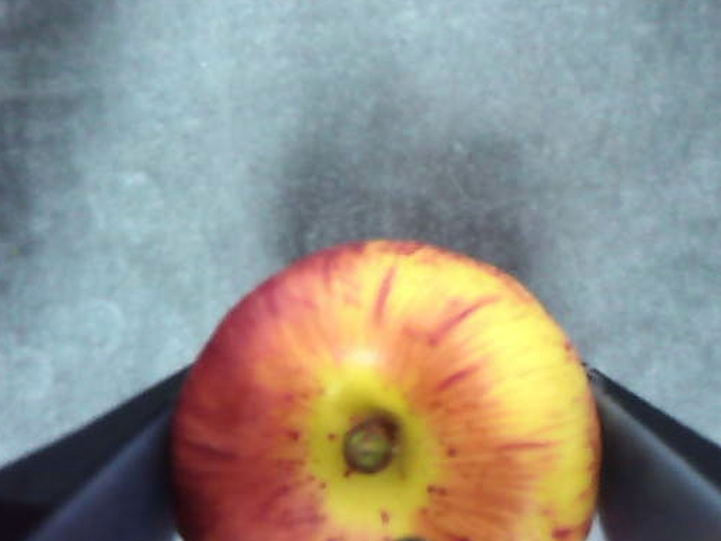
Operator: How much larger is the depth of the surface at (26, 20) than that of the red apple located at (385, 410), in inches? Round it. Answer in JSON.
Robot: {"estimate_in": 3}
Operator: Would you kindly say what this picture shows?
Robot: The picture shows a red and yellow apple, seen from its stem end, between two dark gripper fingers above a grey surface.
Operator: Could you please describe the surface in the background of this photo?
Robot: It is a plain, mottled grey surface with some darker shadowy patches.
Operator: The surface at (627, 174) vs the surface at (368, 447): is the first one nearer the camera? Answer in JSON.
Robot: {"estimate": false}
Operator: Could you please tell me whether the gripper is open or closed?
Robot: Partly open, around an object
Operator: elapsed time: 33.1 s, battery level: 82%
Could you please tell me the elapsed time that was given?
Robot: The elapsed time given is 33.1 s.
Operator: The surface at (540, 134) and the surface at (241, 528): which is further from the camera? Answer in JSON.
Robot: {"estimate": "surface at (540, 134)"}
